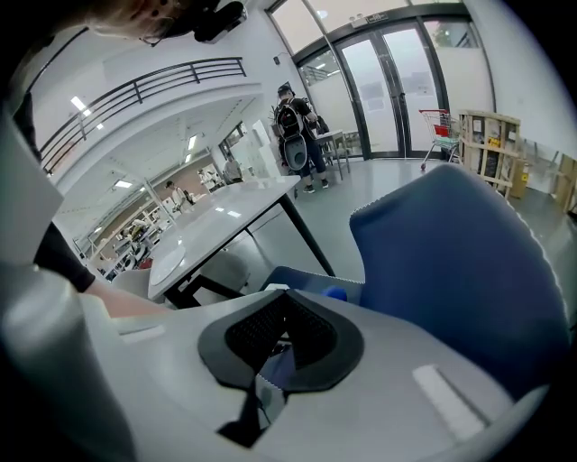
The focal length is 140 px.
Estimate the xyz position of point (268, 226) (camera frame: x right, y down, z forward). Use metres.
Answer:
(-0.290, -0.001, 1.930)

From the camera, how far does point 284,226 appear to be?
1.75 m

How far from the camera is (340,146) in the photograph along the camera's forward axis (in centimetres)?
264.3

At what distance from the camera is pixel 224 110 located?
3418mm

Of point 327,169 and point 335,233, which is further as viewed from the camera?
point 327,169

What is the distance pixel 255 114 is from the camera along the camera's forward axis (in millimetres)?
3524

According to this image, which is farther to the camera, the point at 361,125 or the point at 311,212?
the point at 361,125

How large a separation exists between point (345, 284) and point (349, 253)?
0.73 metres

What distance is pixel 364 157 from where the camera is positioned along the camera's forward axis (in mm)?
2576

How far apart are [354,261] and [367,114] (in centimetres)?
288.1

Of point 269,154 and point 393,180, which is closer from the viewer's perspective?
point 393,180

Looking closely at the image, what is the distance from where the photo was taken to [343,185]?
2050mm

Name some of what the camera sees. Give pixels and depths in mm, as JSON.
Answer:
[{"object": "blue cloth", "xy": [334, 293], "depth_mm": 285}]

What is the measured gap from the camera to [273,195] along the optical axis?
451 mm

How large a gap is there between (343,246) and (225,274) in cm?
97.4

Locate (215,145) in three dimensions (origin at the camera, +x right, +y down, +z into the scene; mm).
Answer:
(-2874, -3187, 4561)

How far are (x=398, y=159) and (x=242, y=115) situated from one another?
16.274 ft

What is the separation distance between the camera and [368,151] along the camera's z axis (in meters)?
2.46
